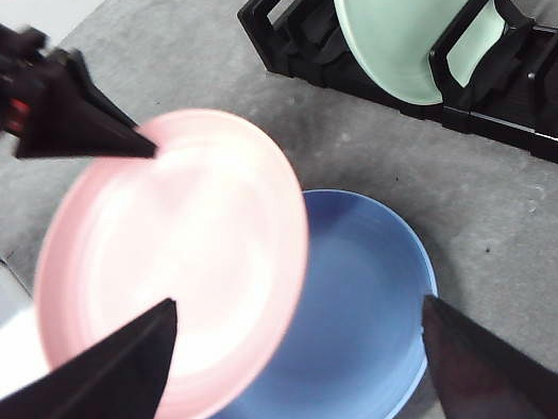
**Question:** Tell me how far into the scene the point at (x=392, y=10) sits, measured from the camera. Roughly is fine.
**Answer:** ~37 cm

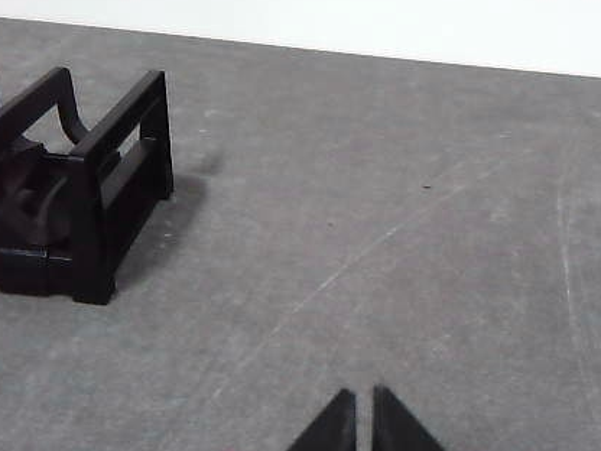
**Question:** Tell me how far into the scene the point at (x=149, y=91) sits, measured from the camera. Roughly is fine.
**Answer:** ~37 cm

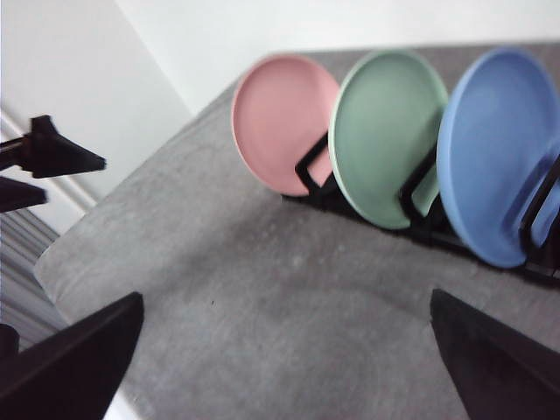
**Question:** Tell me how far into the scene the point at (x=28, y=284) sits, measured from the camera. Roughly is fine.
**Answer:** ~145 cm

